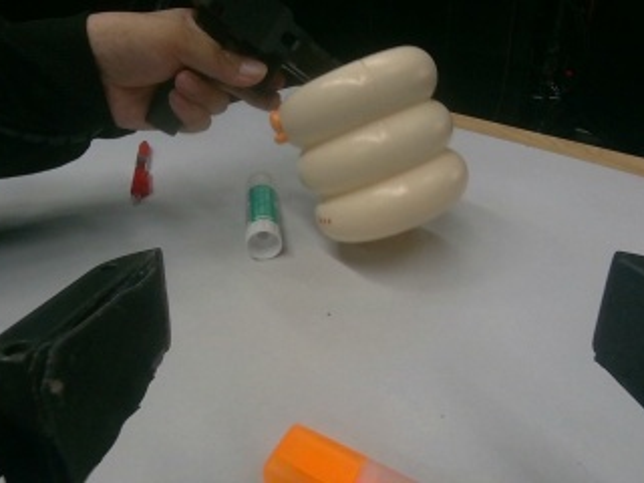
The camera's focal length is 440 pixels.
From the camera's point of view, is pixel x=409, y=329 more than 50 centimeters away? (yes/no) no
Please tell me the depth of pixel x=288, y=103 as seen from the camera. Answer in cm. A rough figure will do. About 25 centimeters.
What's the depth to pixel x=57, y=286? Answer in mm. Roughly 301 millimeters from the viewpoint.
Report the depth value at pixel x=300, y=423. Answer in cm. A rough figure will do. Close to 20 centimeters.
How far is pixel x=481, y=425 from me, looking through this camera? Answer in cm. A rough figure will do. Pixel x=481, y=425 sits about 19 centimeters away.
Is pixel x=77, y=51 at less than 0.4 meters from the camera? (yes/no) yes
